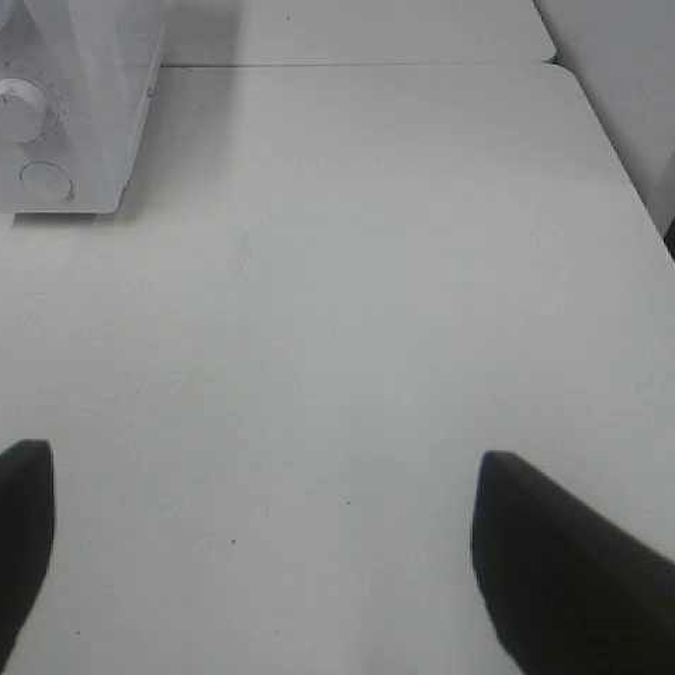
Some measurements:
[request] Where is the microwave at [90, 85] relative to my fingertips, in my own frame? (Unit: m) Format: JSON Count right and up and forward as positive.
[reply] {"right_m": -0.109, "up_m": 0.047, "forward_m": 0.379}
